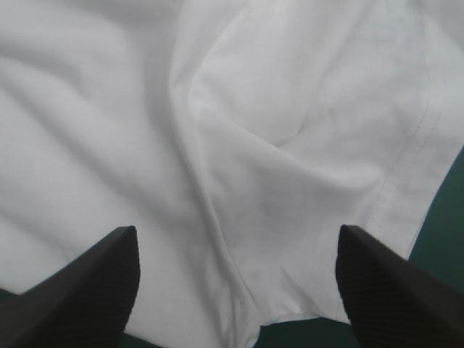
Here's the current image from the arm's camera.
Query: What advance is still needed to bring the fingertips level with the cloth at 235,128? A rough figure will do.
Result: Approx. 0.08 m
